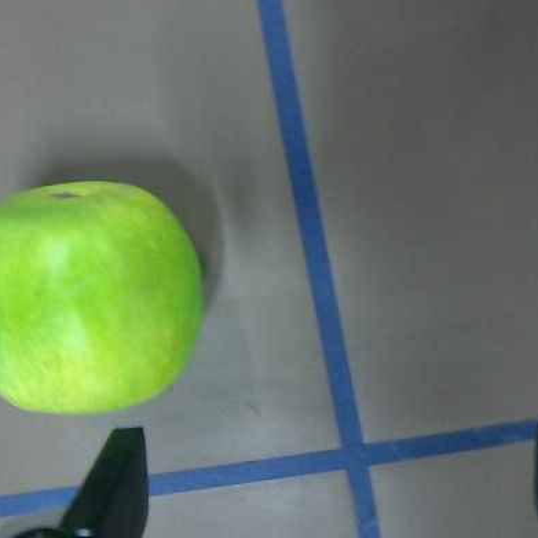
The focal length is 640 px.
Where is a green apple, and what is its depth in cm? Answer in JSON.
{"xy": [79, 297], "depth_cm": 20.6}
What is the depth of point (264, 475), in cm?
27.9
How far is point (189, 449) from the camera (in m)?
0.28
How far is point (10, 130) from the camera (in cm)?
25.8
